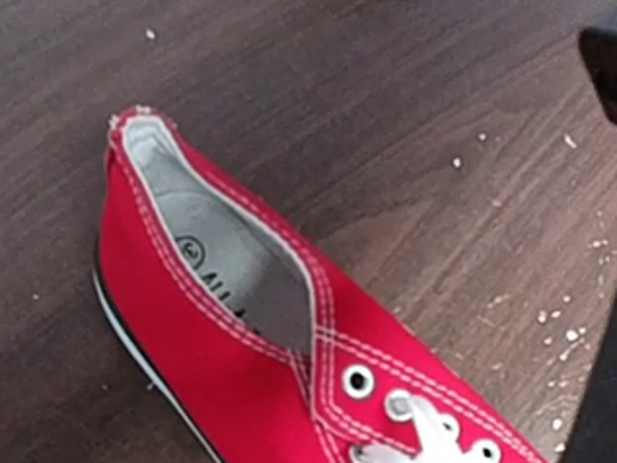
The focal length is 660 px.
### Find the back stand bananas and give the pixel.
I don't see the back stand bananas anywhere in the frame.

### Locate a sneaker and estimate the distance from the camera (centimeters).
<289, 390>, 18 cm

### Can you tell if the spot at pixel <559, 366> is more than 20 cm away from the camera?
yes

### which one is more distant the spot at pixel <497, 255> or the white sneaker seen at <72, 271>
I don't see a white sneaker.

